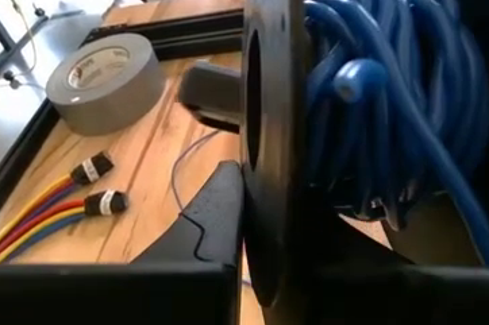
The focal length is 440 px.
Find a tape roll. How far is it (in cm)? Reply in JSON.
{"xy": [104, 86], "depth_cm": 48.6}
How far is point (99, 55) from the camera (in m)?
0.556
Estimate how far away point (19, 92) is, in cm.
245.2
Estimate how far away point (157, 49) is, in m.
0.583
